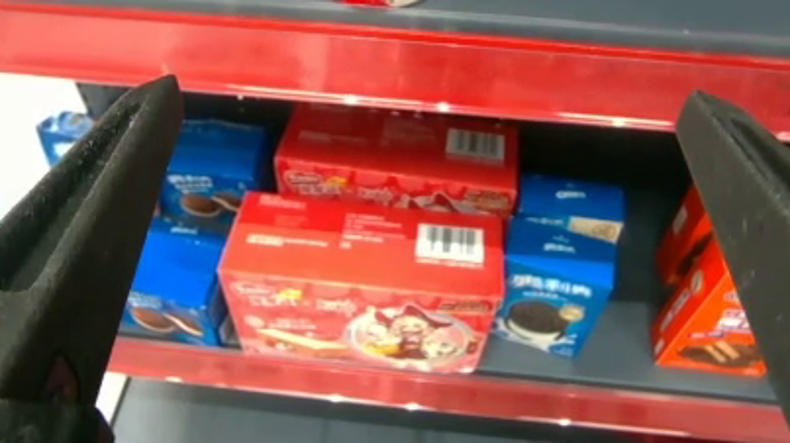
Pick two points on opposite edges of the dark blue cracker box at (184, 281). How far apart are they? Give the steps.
Real size ≈ 11.1 cm
Endpoints: (170, 340), (197, 234)
Size in pixels = √((197 - 170)² + (340 - 234)²) = 109 px
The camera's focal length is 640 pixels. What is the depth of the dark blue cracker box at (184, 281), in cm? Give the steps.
Depth = focal length × real size / size in pixels = 640 × 11.1 / 109 = 65.2 cm
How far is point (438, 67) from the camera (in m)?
0.31
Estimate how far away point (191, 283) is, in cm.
60.5
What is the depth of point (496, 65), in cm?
30.5
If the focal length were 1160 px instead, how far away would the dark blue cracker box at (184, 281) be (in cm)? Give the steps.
Depth = focal length × real size / size in pixels = 1160 × 11.1 / 109 = 118.1 cm
